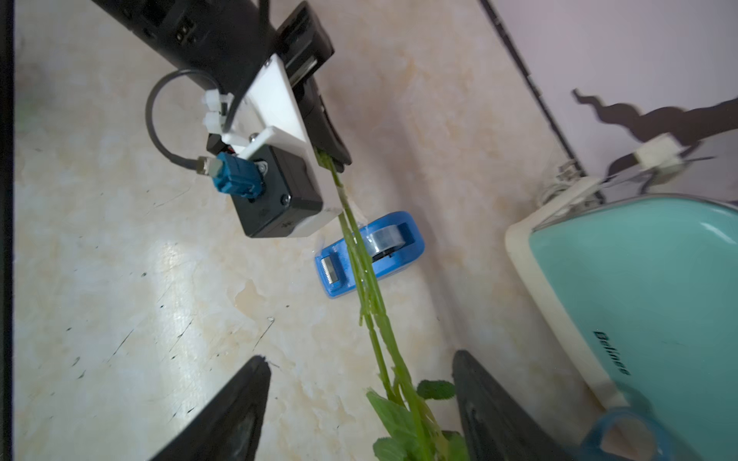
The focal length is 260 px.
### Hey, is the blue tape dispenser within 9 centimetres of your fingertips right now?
No.

